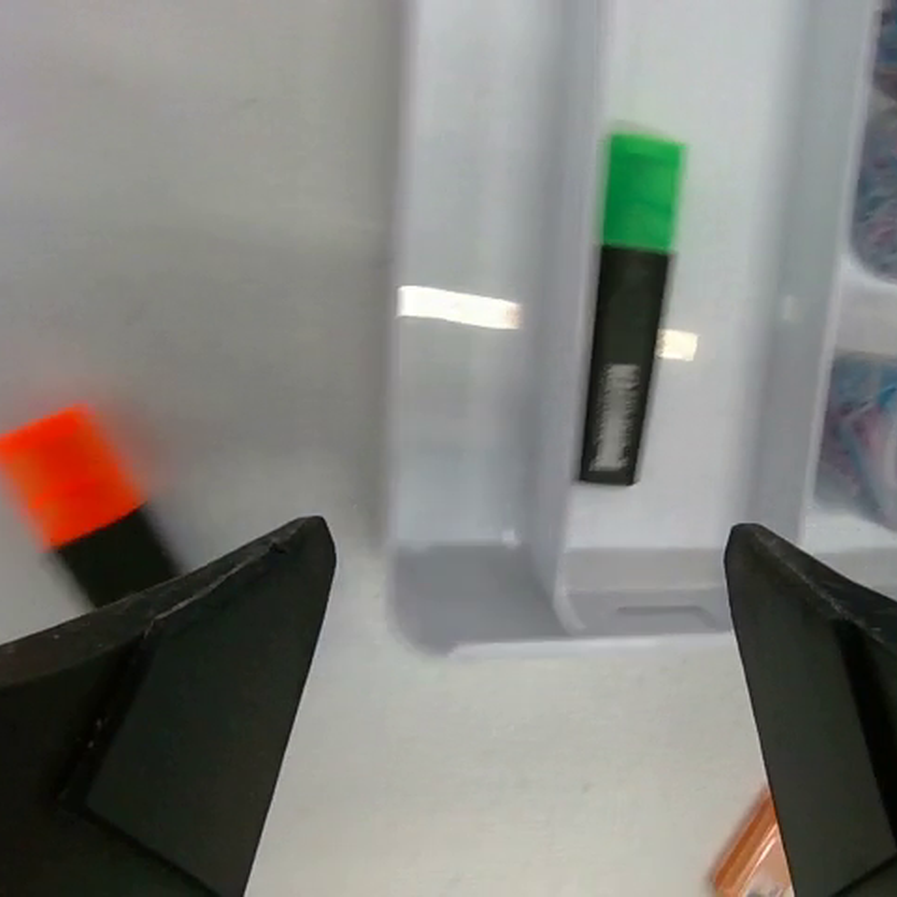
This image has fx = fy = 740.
Prompt: What is the projected distance from the fingertips to the orange highlighter seen at x=56, y=462 along the approach direction?
(A) 6 cm
(B) 4 cm
Response: (B)

Prompt: I'd like the distance from the camera to the white tray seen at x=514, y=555.
(A) 24 cm
(B) 7 cm
(C) 13 cm
Response: (A)

Prompt: Am I to the right of the green cap, meaning I should slide left?
(A) No
(B) Yes
Response: (A)

Prompt: How far do the fingertips need to slide left or right to match up with the orange highlighter seen at x=56, y=462?
(A) 12 cm right
(B) 12 cm left
Response: (B)

Prompt: Is the green cap still farther away than 5 cm along the line the tool tip is pointing?
(A) Yes
(B) No
Response: (A)

